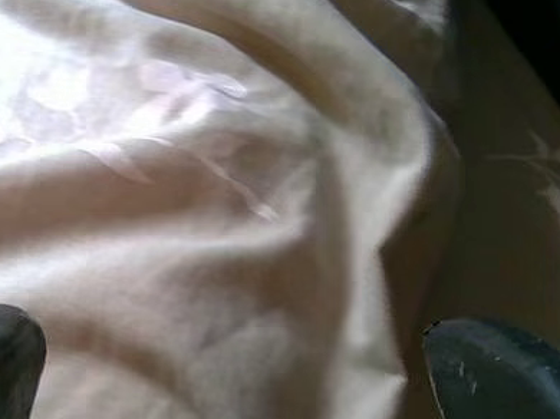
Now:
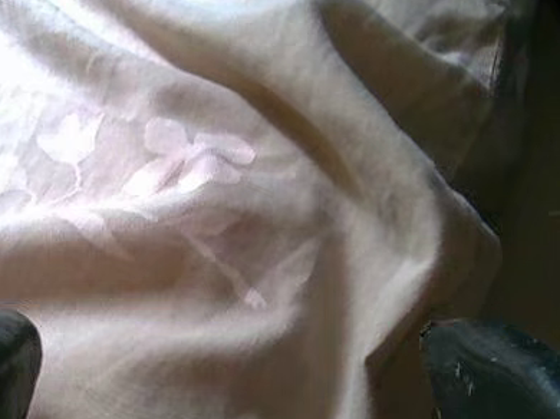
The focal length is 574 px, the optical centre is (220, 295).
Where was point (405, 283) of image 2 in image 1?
[399, 186]
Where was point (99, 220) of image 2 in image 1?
[116, 147]
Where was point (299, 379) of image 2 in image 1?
[316, 278]
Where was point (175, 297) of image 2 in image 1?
[196, 213]
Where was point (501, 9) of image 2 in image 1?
out of view
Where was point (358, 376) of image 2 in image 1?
[365, 275]
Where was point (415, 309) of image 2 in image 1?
[409, 210]
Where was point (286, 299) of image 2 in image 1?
[295, 210]
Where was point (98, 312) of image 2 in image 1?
[124, 231]
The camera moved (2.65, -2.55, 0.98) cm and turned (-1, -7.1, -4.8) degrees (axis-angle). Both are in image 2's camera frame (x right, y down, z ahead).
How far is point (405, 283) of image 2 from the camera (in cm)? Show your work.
Same point in image 1: (399, 186)
Lens distortion: small
Without the rotation = (399, 186) rotated by (1, 7.1, 4.8) degrees = (491, 189)
Parallax in y = 189 - 283 = -94 px
Pixels from centre = 189 - 295 = -106 px
Depth = (focal length · move down - pixels from centre · move ahead) / parallax = (574 · (-2.55) - (-106) · 0.98) / (-94) = (-1463.7 - (-103.88)) / (-94) = -1359.82 / (-94) = 14.5 cm
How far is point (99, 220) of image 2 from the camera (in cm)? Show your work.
Same point in image 1: (116, 147)
Lens distortion: small
Without the rotation = (116, 147) rotated by (1, 7.1, 4.8) degrees = (201, 133)
Parallax in x = 201 - 99 = 102 px
Pixels from centre = 201 - 220 = -19 px
Depth = (focal length · move right - pixels from centre · move ahead) / parallax = (574 · 2.65 - (-19) · 0.98) / 102 = (1521.1 - (-18.62)) / 102 = 1539.72 / 102 = 15.1 cm
